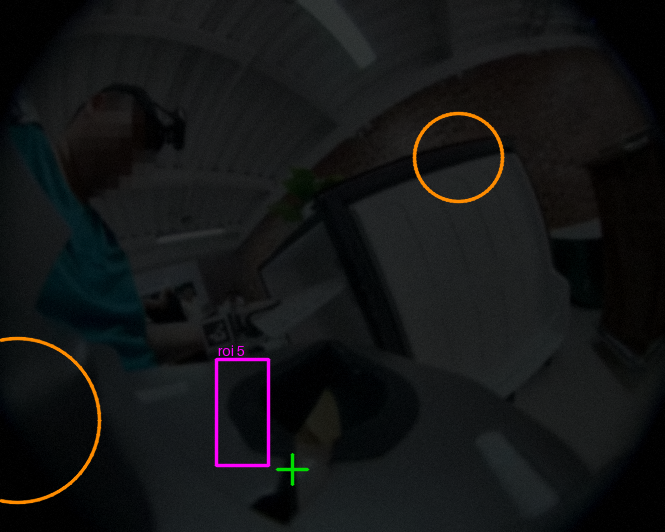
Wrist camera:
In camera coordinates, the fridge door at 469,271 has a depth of 163 mm.
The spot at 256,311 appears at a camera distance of 326 mm.
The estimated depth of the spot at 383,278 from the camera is 193 mm.
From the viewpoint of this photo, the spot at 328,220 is 205 mm away.
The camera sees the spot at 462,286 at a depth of 166 mm.
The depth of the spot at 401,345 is 190 mm.
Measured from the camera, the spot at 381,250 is 192 mm away.
